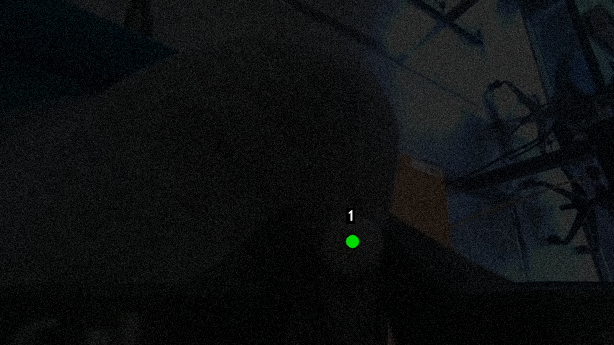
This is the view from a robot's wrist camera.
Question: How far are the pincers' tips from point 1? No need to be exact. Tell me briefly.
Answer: 3 centimetres from the fingertips.

